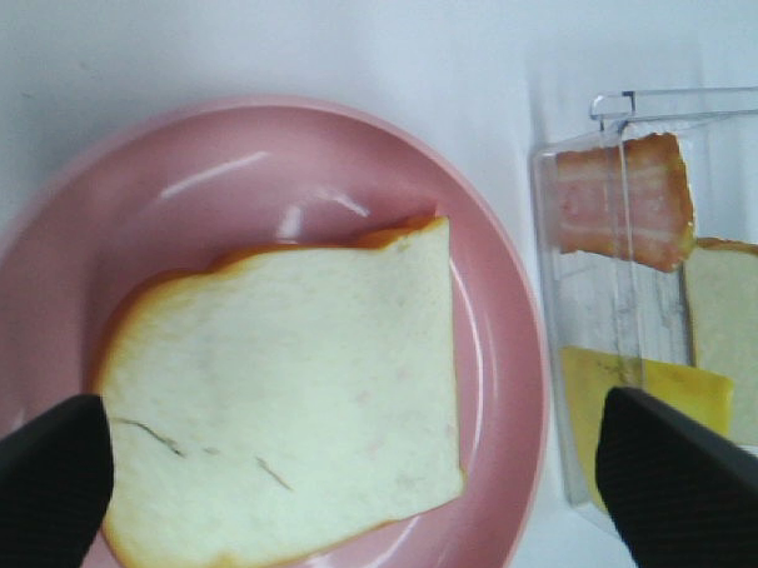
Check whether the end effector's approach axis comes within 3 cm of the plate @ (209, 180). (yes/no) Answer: No.
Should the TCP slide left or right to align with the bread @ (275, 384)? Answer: left
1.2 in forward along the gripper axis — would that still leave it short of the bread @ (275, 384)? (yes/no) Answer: Yes.
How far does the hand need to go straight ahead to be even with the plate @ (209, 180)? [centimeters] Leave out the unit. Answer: 9.1
